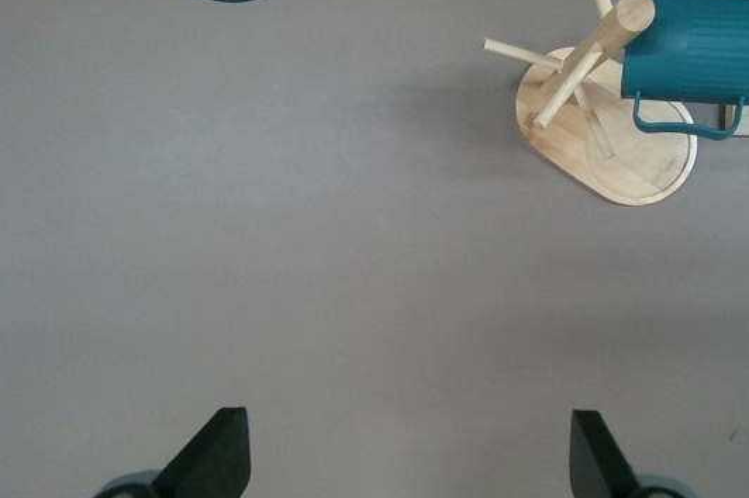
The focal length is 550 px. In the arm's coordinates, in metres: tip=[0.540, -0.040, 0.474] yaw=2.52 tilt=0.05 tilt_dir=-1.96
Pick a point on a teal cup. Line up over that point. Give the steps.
Teal cup: pixel (707, 48)
Where the gripper would land: (440, 271)
Gap right in the picture ≈ 0.195 m
Gap up in the picture ≈ 0.180 m
Picture right, in the arm's axes = (cos(yaw), sin(yaw)) = (cos(2.52), sin(2.52)) = (-0.813, 0.582)
Picture up, in the arm's axes = (-sin(yaw), cos(yaw)) = (-0.582, -0.813)
Move = gap right · picture right + gap up · picture up = 0.195 · (-0.813, 0.582) + 0.180 · (-0.582, -0.813) = (-0.263, -0.033) m
New position = tip + move = (0.540, -0.040) + (-0.263, -0.033) = (0.277, -0.073) m
Distance to move = √((-0.263)² + (-0.033)²) = 0.265 m
Lined up before the move (within 0.02 m)? 0.265 ≥ 0.02, so no
